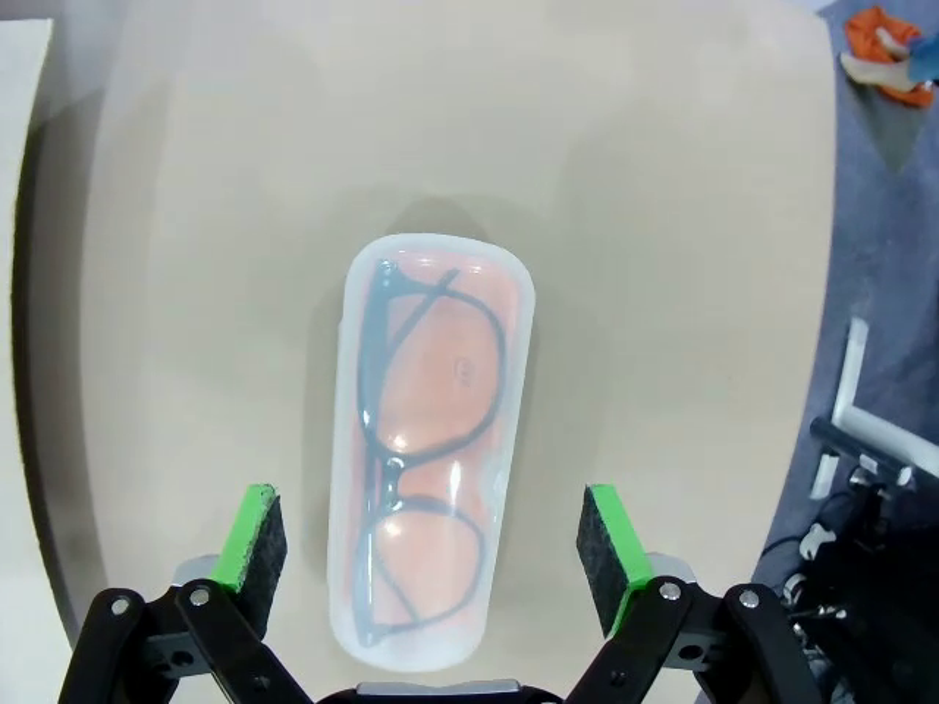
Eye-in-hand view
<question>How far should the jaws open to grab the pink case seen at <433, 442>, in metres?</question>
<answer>0.069 m</answer>
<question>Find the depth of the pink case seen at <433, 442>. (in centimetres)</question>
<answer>19.8 cm</answer>
